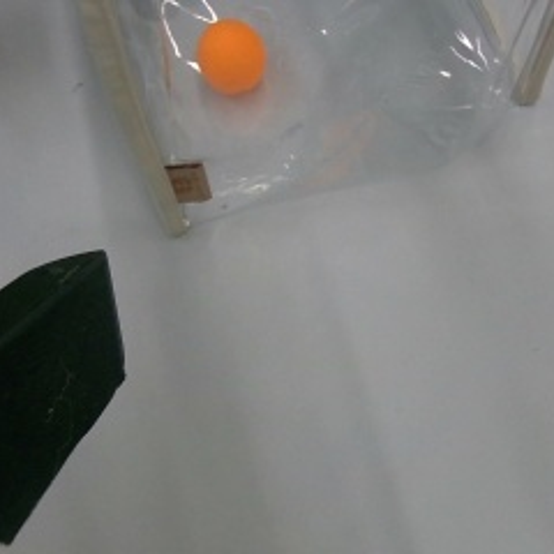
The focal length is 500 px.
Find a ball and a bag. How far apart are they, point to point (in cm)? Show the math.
Ball: pixel (231, 56), depth ≈ 28.7 cm
Bag: pixel (363, 105), depth ≈ 30.9 cm
Difference in the image plane ≈ 8.0 cm
Depth difference = 30.9 - 28.7 = 2.2 cm
Distance = √(difference in the image plane² + depth difference²) = √(8.0² + 2.2²) = 8.3 cm
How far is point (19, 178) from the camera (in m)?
0.298
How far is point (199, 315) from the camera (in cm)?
27.2
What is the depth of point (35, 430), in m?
0.065
